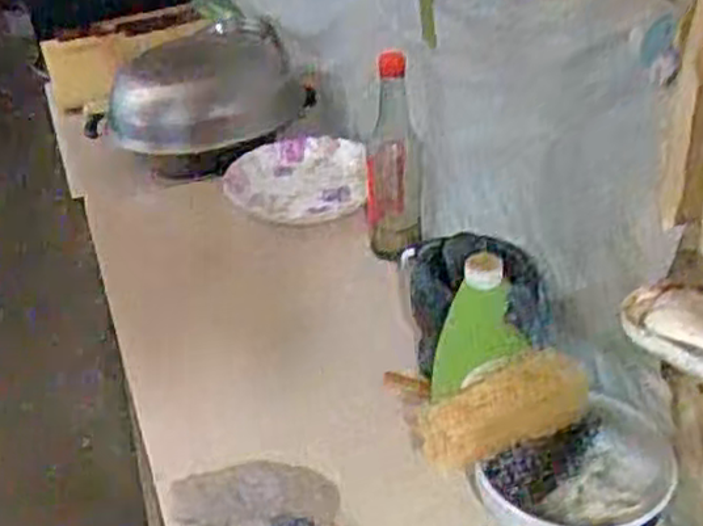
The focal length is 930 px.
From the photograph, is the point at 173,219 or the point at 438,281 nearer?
the point at 438,281

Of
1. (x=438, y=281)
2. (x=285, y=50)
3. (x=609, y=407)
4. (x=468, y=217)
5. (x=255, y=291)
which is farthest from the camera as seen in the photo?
(x=285, y=50)

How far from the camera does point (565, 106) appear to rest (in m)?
0.756

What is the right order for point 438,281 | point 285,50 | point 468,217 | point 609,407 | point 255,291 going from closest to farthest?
point 609,407
point 438,281
point 468,217
point 255,291
point 285,50

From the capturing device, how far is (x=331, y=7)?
52.53 inches

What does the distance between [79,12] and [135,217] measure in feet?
2.666

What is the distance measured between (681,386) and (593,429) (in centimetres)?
8.4

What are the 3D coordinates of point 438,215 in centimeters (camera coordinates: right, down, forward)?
(9.6, -5.2, 102.0)

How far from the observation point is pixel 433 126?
3.199ft

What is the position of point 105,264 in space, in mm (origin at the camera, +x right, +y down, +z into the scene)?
(-361, 2, 1353)

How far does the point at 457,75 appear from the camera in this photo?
3.021ft

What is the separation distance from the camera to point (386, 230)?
1.068 m

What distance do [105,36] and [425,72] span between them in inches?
42.34

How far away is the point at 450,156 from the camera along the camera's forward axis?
980mm

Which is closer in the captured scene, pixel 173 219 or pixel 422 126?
pixel 422 126

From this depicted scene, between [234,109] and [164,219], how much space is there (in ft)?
0.638

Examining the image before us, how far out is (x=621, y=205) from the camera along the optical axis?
70.0cm

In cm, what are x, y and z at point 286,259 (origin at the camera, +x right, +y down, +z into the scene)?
(-8.4, -0.5, 119.9)

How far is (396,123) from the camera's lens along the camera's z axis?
3.289 ft

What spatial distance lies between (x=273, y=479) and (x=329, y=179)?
0.541 meters

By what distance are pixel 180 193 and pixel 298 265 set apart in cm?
19.7

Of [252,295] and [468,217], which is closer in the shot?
[468,217]

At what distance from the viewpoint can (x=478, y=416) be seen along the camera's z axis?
732 millimetres
